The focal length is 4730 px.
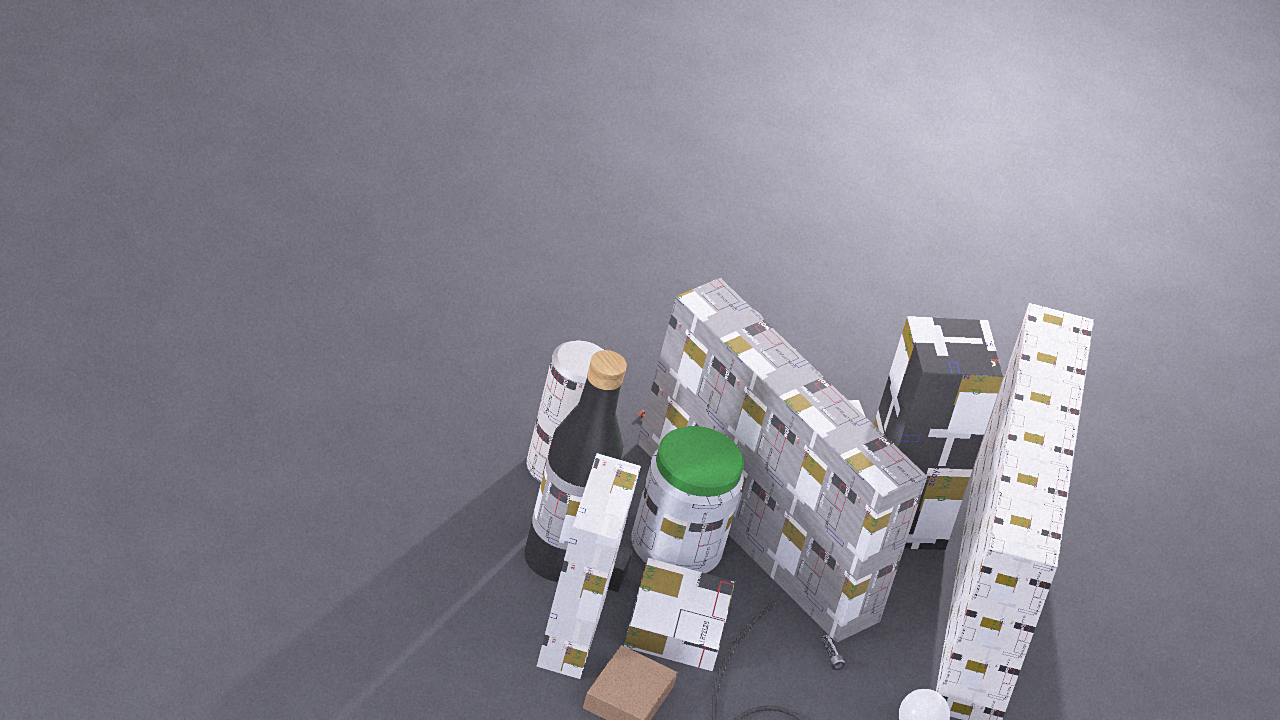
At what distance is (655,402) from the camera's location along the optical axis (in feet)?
13.562

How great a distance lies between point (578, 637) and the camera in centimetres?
392.2

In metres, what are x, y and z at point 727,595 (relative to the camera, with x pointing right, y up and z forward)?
(0.074, -0.200, 4.020)

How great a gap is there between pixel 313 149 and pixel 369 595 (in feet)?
1.868

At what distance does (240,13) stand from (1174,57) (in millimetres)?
945

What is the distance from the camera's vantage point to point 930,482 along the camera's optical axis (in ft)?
13.418

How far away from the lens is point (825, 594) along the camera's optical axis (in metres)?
4.032

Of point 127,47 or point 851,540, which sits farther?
point 127,47

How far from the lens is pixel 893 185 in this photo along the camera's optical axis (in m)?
4.507

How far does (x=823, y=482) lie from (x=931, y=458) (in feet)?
0.431

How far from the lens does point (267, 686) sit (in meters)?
3.880

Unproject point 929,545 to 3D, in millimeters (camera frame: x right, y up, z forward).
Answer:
(253, -162, 4145)

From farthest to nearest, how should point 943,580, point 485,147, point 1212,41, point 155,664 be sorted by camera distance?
point 1212,41, point 485,147, point 943,580, point 155,664

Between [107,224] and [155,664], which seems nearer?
[155,664]

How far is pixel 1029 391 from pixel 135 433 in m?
0.766

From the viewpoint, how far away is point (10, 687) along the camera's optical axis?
12.551 ft

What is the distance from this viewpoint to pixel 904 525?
3984 mm
